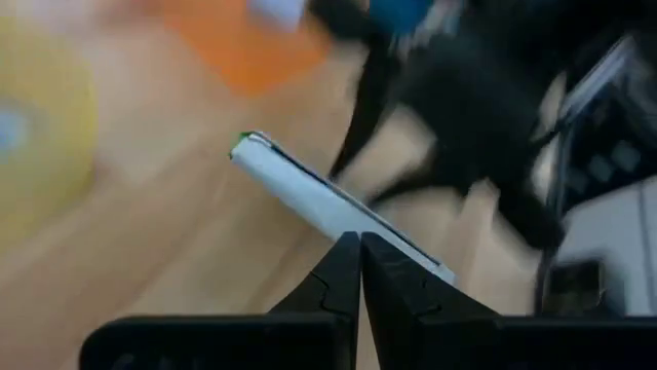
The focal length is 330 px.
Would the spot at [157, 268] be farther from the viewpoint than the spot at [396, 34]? No.
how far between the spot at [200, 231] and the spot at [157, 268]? About 27 mm.
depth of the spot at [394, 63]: About 184 mm.
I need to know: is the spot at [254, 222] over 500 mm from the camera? No.
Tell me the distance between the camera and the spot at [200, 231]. About 174 mm.
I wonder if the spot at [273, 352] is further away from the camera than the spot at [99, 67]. No.
